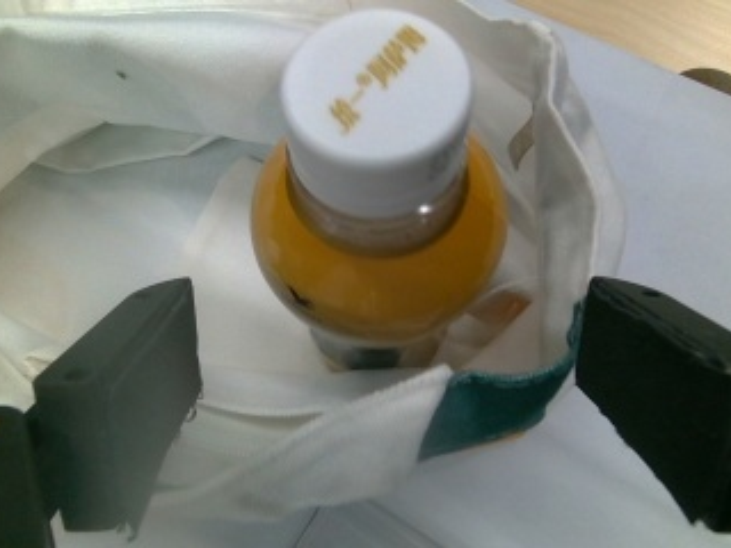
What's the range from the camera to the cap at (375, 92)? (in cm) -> Estimated at 7.3 cm.
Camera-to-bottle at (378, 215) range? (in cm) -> I'd say 8.3 cm.
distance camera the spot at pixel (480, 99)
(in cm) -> It's about 19.3 cm away.
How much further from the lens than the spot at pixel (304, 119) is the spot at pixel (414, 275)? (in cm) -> Depth difference is 2.9 cm.
